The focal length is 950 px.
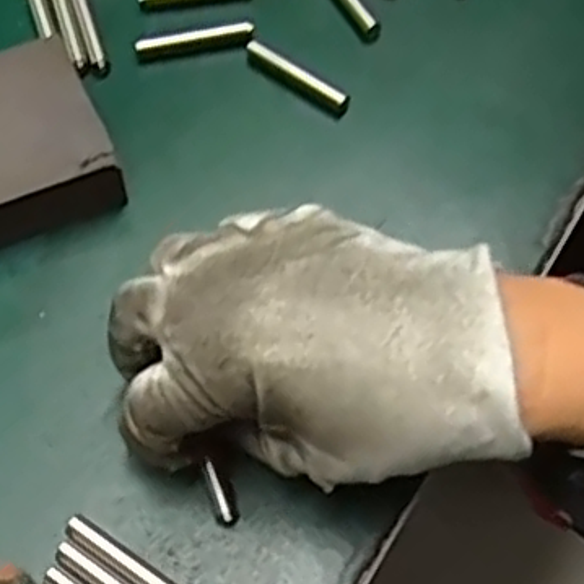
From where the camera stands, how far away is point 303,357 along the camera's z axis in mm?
251

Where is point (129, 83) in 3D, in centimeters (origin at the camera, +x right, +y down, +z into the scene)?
(-6.7, -8.5, 39.3)

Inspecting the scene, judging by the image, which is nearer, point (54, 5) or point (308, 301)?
point (308, 301)

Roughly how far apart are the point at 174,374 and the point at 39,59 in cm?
16.7

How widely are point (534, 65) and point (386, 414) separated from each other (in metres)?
0.212

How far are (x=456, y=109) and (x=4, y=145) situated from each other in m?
0.178

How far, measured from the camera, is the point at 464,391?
248 millimetres

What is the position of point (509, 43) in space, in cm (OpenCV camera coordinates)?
(8.9, -10.2, 41.0)

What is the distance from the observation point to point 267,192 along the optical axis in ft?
1.225

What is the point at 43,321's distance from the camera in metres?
0.334

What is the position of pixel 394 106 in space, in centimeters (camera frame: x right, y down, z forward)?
(4.0, -7.3, 39.1)

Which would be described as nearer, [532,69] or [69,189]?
[69,189]

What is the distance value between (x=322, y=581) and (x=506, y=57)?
0.231m

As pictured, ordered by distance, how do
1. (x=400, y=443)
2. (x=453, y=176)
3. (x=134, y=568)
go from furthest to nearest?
1. (x=453, y=176)
2. (x=134, y=568)
3. (x=400, y=443)

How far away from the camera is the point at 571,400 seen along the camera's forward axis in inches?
10.00

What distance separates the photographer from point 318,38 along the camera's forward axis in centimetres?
40.2

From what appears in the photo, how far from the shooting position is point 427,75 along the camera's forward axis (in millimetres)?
400

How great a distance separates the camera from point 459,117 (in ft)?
1.289

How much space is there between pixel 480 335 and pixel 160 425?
9.2 centimetres

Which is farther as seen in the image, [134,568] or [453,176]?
[453,176]

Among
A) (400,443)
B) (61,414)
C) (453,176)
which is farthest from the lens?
(453,176)

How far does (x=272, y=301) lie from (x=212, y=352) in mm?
21

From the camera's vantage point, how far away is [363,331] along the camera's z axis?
0.831 ft
